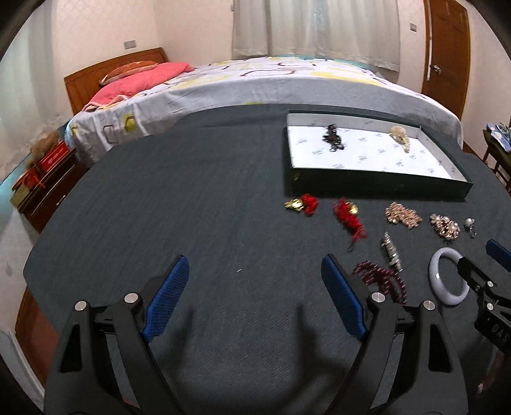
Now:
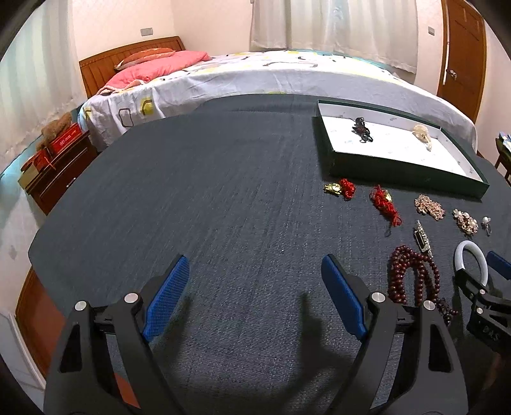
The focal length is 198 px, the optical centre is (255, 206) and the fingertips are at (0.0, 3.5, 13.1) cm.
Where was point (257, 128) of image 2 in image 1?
[227, 144]
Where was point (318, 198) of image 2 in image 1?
[278, 216]
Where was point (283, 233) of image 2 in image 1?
[239, 254]
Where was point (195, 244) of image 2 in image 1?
[163, 265]
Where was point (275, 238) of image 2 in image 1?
[231, 259]
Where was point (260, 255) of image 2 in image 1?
[220, 276]
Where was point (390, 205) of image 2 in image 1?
[354, 218]
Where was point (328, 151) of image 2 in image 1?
[289, 167]
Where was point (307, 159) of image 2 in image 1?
[271, 175]
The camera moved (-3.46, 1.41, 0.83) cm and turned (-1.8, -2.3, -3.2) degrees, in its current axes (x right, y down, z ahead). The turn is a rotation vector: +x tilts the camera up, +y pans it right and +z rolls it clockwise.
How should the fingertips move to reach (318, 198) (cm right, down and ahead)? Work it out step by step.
Same point in image 1: (278, 216)
Lens distortion: too large to triangulate
Depth ≈ 20.5 cm
Right of the camera ≈ 6.7 cm
Down from the camera ≈ -0.8 cm
Offset = (right, down, depth) − fingertips = (6.7, -0.8, 20.5) − (0.0, 3.5, 13.1) = (6.7, -4.3, 7.4) cm
Between the fingers? no
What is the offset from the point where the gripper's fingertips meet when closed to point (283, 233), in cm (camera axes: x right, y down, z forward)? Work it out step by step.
Same point in image 1: (239, 254)
Lens distortion: small
Corrected for the turn = (239, 254) rotated by (1.8, 2.3, 3.2) degrees = (245, 247)
Parallax in x = 245 − 283 = -38 px
Pixels from centre = 245 − 255 = -10 px
Depth = (focal length × move right − pixels from centre × move ahead) ÷ parallax = (198 × (-3.46) − (-10) × 0.83) ÷ (-38) = (-685.08 − (-8.3)) ÷ (-38) = -676.78 ÷ (-38) = 17.8 cm
Right of the camera = (x − centre x) × depth ÷ focal length = (283 − 255) × 17.8 ÷ 198 = 2.5 cm
Down from the camera = (y − centre y) × depth ÷ focal length = (233 − 206) × 17.8 ÷ 198 = 2.4 cm
Offset = (right, down, depth) − fingertips = (2.5, 2.4, 17.8) − (0.0, 3.5, 13.1) = (2.5, -1.1, 4.7) cm
Between the fingers? no
